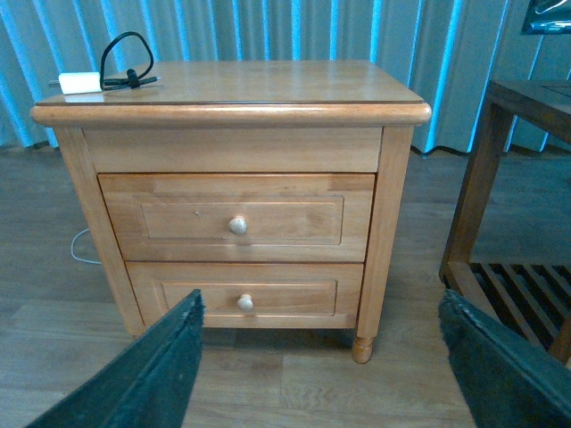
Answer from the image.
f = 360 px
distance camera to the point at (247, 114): 41.2 cm
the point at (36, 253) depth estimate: 101.7 cm
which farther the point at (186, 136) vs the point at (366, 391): The point at (366, 391)
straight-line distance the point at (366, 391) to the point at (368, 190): 38.7 cm
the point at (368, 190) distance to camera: 47.4 cm
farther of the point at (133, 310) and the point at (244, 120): The point at (133, 310)
